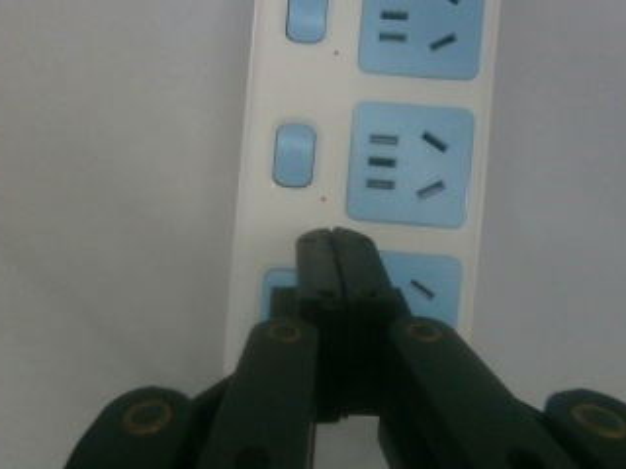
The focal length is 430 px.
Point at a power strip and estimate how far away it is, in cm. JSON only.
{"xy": [366, 137], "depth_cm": 12.2}
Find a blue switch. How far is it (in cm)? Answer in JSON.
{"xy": [310, 24], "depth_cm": 12.3}
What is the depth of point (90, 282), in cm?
15.6
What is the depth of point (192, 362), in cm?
15.4
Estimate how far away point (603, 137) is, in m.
0.15
